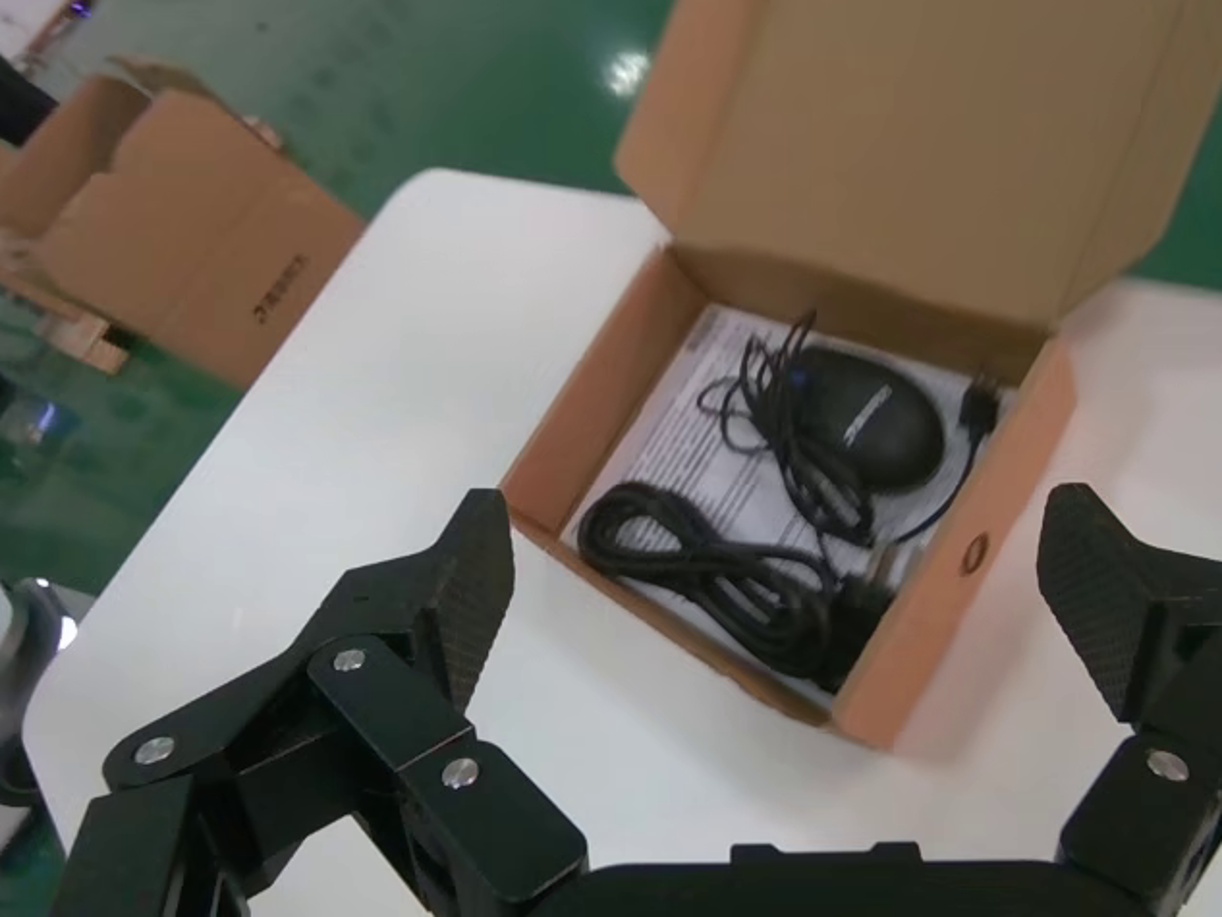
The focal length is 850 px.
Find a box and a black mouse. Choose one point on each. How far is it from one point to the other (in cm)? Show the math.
Box: at (902, 155), depth ≈ 36.6 cm
Black mouse: at (869, 416), depth ≈ 35.6 cm
Offset across the image ≈ 11.5 cm
Depth offset = 36.6 − 35.6 = 1.0 cm
Total distance = √(offset across the image² + depth offset²) = √(11.5² + 1.0²) = 11.5 cm
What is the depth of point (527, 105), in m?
2.02
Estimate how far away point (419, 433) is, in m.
0.57
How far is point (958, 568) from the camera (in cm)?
31.8
